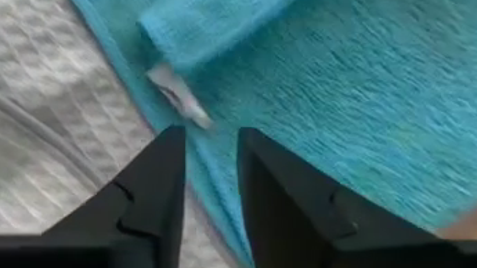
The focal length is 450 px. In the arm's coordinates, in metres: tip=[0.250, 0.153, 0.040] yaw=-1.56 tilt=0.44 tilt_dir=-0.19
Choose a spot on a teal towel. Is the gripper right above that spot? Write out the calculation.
Teal towel: pixel (375, 11)
Spot straight below the gripper: (191, 136)
Error right in the picture: about 0.076 m
Error up in the picture: about 0.049 m
Picture right, in the arm's axes = (cos(yaw), sin(yaw)) = (cos(-1.56), sin(-1.56)) = (0.011, -1.000)
Picture up, in the arm's axes = (-sin(yaw), cos(yaw)) = (1.000, 0.011)
Move = error right * picture right + error up * picture up = 0.076 * (0.011, -1.000) + 0.049 * (1.000, 0.011) = (0.050, -0.075) m
New position = tip + move = (0.250, 0.153) + (0.050, -0.075) = (0.300, 0.078) m
Distance to move = sqrt(0.050^2 + (-0.075)^2) = 0.090 m
Lined up (within 0.02 m)? 0.090 >= 0.02, so no
